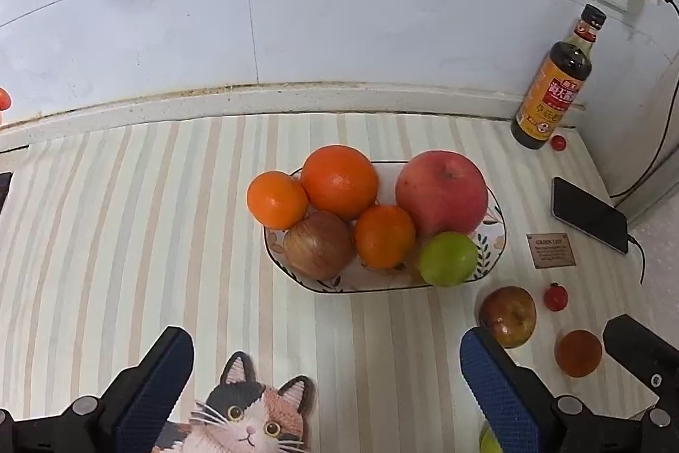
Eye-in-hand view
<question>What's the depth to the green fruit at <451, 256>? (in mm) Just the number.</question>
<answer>315</answer>
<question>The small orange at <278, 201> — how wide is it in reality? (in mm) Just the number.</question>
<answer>53</answer>
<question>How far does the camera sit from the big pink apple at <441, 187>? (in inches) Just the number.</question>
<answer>13.1</answer>
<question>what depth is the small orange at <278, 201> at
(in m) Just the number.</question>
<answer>0.330</answer>
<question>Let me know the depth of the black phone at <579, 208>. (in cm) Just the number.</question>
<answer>42.2</answer>
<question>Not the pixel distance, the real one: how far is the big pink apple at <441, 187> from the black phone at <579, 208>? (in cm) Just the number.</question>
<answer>26.6</answer>
